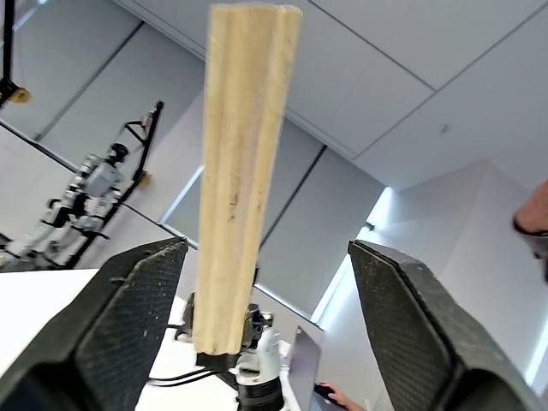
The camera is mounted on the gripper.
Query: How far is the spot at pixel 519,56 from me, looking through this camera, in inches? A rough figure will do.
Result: Its depth is about 46 inches.
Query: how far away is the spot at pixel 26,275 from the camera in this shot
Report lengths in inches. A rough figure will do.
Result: Somewhere near 27 inches.
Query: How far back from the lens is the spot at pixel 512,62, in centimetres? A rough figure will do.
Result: About 121 centimetres from the camera.
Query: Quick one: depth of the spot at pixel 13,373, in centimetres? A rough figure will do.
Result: About 4 centimetres.
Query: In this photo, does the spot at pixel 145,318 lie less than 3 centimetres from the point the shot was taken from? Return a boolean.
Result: false
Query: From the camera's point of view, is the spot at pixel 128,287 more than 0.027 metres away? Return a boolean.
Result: true
